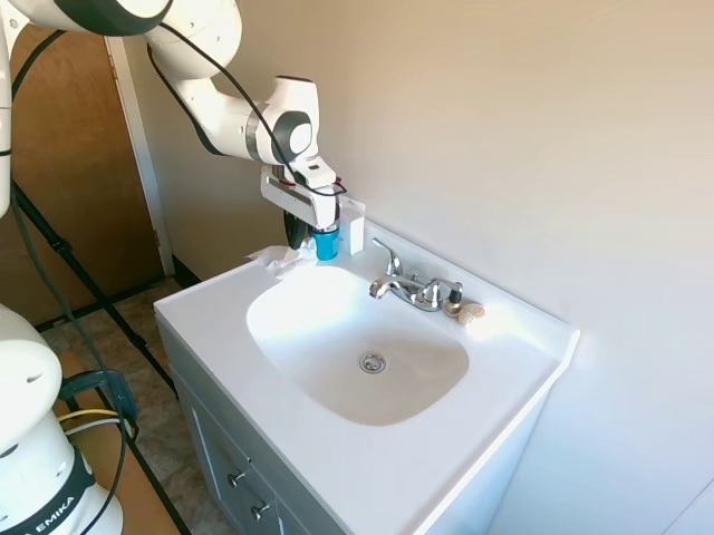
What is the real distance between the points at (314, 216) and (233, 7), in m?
0.386
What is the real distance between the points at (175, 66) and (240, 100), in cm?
19.9
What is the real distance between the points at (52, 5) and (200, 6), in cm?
15.9
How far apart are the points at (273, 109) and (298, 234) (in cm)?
28.4
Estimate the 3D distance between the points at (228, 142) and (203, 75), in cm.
18.6
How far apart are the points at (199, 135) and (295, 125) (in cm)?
16.1
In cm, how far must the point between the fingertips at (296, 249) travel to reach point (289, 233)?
4.1
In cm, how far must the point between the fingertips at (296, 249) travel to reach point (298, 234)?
4.6
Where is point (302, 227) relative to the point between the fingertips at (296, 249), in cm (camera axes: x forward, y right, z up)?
-3.9, 1.9, 4.2
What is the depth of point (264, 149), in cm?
68.7
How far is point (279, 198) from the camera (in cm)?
88.5
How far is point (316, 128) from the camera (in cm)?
78.4
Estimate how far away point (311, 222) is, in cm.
82.7
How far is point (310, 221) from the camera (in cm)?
82.9
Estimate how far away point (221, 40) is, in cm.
48.5
